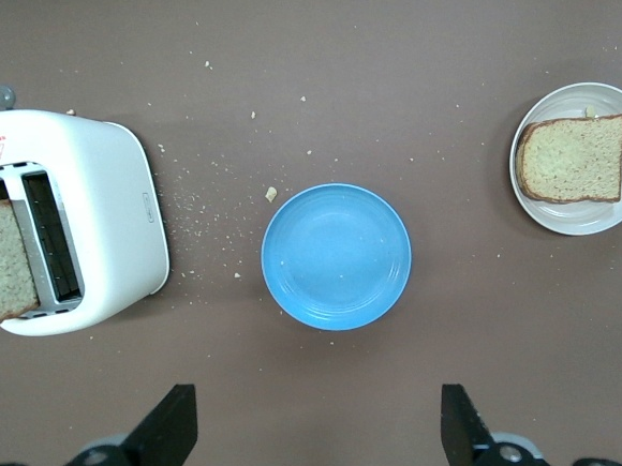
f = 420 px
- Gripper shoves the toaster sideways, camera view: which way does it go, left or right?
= left
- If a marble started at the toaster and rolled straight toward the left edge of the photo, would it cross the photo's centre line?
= no
